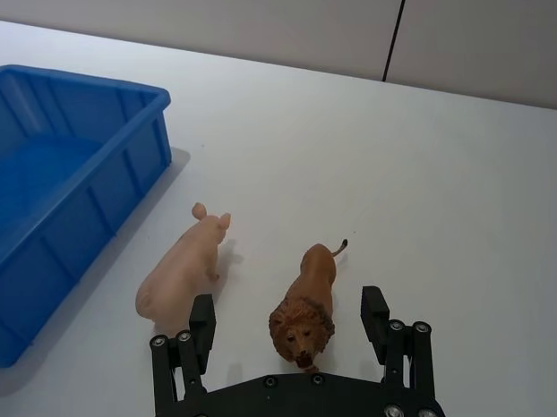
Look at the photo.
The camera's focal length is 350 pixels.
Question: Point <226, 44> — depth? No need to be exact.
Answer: The camera is 0.53 metres from point <226, 44>.

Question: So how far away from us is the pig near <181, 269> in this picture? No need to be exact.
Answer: I'd estimate 0.21 metres.

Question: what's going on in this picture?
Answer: a black gripper is reaching toward a toy lion on a white surface, with a toy pig and a blue bin to the left.

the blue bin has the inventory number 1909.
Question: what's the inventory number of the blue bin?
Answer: the blue bin's inventory number is 1909.

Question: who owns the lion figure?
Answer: can't tell from the photo

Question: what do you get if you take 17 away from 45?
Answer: it's 28

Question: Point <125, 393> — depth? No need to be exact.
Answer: Looks like 0.21 metres.

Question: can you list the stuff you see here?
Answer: there's a toy lion, a toy pig, a blue plastic bin, a white tabletop and a black gripper.

